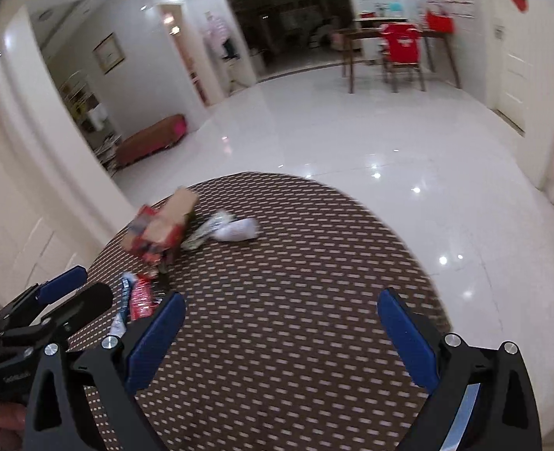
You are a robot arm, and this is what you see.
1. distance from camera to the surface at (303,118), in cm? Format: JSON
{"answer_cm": 219.7}
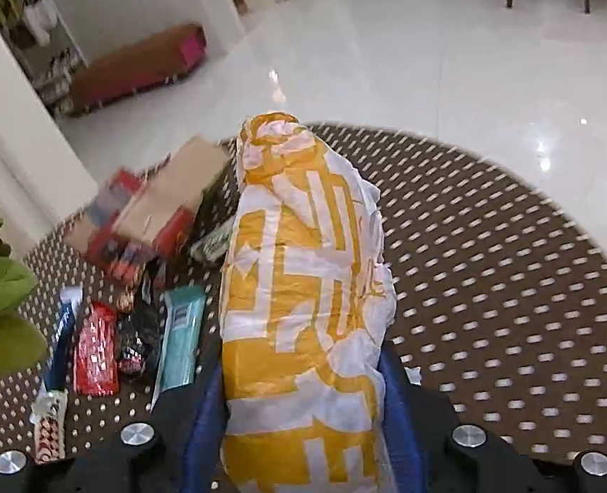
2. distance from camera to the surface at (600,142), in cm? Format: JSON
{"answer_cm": 119.3}
